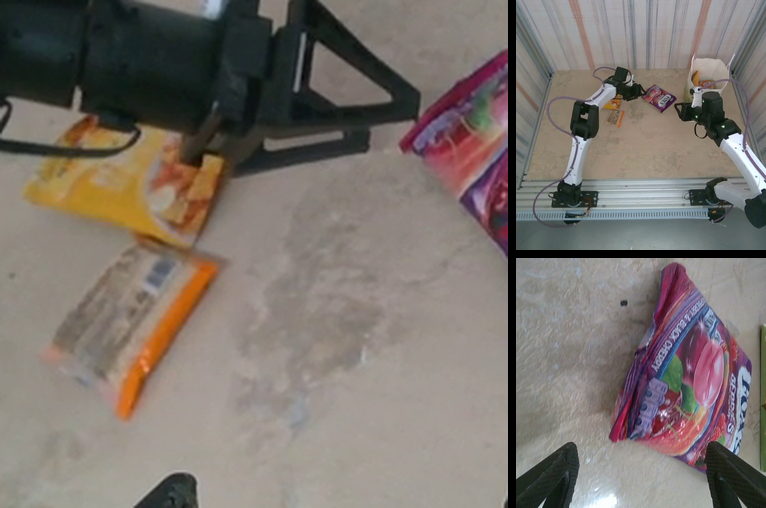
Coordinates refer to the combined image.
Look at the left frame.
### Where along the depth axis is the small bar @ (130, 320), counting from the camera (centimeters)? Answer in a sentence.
The small bar @ (130, 320) appears at a camera distance of 45.6 cm.

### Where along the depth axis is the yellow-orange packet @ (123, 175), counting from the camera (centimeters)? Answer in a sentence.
The yellow-orange packet @ (123, 175) appears at a camera distance of 51.5 cm.

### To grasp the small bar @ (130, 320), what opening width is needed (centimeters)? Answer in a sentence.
The breadth of the small bar @ (130, 320) is about 9.3 cm.

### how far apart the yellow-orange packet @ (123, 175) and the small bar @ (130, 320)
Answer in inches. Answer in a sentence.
The small bar @ (130, 320) lies at a distance from the yellow-orange packet @ (123, 175) of about 4.3 in.

